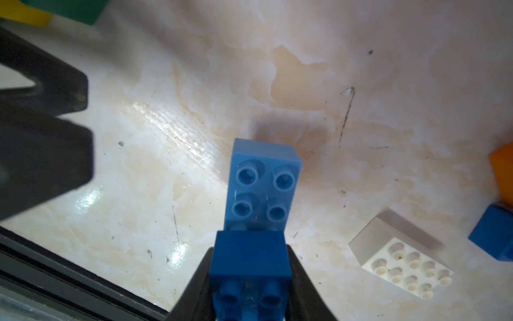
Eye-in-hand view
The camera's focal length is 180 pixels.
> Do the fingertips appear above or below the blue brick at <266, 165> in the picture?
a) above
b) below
b
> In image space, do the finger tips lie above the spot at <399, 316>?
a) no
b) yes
b
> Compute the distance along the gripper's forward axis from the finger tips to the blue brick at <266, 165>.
0.3 inches
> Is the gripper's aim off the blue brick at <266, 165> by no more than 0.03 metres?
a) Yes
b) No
b
